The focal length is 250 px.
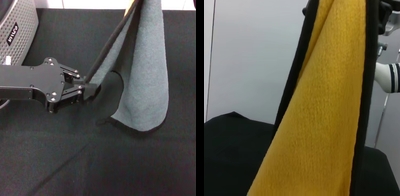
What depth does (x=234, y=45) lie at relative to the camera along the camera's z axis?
761 millimetres

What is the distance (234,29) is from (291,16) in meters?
0.18

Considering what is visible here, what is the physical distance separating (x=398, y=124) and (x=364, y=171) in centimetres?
53.0

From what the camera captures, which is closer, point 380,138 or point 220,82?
point 220,82

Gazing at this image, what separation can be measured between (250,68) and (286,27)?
0.555 feet

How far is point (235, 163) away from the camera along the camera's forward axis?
0.57 metres

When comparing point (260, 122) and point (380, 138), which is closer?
point (260, 122)

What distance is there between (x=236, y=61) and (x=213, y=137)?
251mm

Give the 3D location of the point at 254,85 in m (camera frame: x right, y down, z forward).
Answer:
(-0.154, -0.042, 0.800)

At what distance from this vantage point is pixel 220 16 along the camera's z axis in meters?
0.73

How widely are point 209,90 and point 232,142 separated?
0.22 meters

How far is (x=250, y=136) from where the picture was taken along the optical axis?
28.13 inches

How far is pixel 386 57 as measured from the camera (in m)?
1.21

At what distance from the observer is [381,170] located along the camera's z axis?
647mm

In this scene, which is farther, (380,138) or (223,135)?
(380,138)

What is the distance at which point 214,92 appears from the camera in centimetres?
79.6

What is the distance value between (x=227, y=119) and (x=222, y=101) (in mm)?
64

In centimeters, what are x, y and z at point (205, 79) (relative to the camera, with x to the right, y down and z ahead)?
(-30.0, -5.6, 76.0)

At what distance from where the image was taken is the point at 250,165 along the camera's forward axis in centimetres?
56.9

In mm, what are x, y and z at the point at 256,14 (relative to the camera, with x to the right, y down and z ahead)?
(-135, -247, 739)

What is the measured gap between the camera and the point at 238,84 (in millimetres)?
796
